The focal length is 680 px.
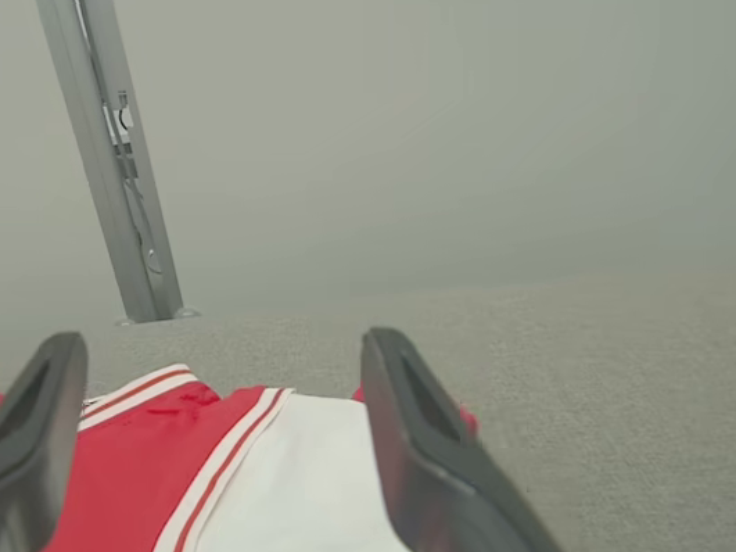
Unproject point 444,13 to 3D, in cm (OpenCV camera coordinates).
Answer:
(7.0, -25.4, 69.8)

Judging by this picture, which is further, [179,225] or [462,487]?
[179,225]

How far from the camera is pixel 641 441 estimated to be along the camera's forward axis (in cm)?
33.2

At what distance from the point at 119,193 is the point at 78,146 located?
0.228 feet

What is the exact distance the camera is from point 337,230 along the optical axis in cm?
78.3

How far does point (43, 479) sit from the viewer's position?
0.076m

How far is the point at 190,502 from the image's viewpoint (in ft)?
0.840

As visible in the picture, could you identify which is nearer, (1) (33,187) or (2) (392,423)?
(2) (392,423)

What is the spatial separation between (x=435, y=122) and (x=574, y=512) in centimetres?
51.4

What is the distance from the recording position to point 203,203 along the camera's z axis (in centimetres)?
76.2

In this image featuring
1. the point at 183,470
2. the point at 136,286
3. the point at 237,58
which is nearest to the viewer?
the point at 183,470

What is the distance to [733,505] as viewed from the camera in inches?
11.58

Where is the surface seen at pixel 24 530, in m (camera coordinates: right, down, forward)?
(-0.040, 0.030, 0.073)

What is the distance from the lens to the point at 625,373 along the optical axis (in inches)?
15.22

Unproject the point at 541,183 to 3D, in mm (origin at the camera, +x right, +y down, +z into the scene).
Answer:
(175, -95, 771)

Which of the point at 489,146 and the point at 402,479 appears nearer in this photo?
the point at 402,479

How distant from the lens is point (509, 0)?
0.697 metres

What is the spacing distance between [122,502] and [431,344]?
22.1 centimetres

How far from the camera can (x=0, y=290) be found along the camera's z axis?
77.3cm

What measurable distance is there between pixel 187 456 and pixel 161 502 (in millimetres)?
32

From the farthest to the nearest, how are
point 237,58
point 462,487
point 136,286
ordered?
point 136,286 > point 237,58 > point 462,487

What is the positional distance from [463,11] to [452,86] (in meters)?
0.070

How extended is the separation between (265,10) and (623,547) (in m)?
0.584
